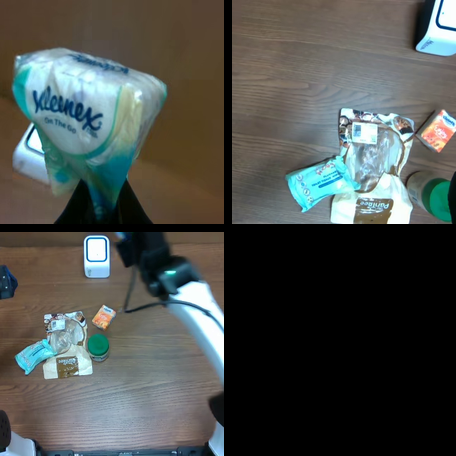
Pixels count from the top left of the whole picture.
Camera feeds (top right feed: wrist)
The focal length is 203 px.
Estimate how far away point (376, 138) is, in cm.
39.5
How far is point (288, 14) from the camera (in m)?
0.437
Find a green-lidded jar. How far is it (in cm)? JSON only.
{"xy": [433, 196], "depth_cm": 33.2}
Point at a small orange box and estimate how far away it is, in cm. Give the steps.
Location: (438, 130)
Endpoints: (425, 145), (450, 115)
Apparent size = sqrt((450 - 425)**2 + (145 - 115)**2) = 39 px
True size ~ 7.8 cm
Depth = focal length * true size / apparent size = 203 * 7.8 / 39 = 40.6 cm
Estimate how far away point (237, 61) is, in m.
0.418
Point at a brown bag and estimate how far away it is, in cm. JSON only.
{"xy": [370, 205], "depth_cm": 37.9}
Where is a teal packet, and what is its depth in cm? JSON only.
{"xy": [317, 180], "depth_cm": 37.4}
